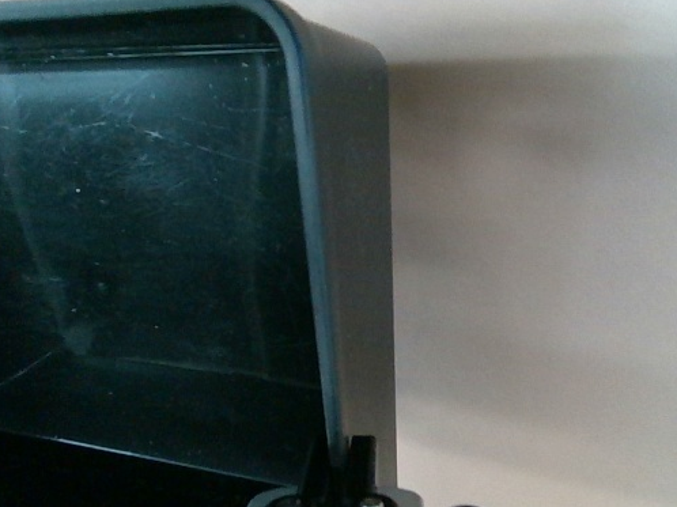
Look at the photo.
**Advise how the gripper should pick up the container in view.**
Grip it by the rim of its side wall and lift it slowly so it doesn't tip.

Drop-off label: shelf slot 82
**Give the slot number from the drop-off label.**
Slot 82

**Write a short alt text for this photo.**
A dark, scuffed plastic bin on a pale surface, seen from above with a black gripper at the bottom edge.

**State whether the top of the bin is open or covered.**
It is open, with the scratched interior visible.

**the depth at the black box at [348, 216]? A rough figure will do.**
14 centimeters

